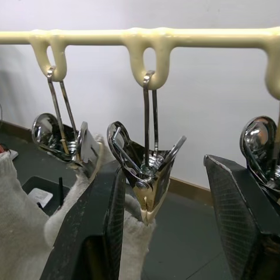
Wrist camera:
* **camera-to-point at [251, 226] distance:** 6.2 cm
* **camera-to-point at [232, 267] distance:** 7.3 cm
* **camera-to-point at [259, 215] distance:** 6.2 cm
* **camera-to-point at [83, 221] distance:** 6.5 cm
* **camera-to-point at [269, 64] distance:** 7.9 cm
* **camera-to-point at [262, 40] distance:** 7.5 cm
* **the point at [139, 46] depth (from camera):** 10.1 cm
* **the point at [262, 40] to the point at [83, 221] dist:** 8.1 cm
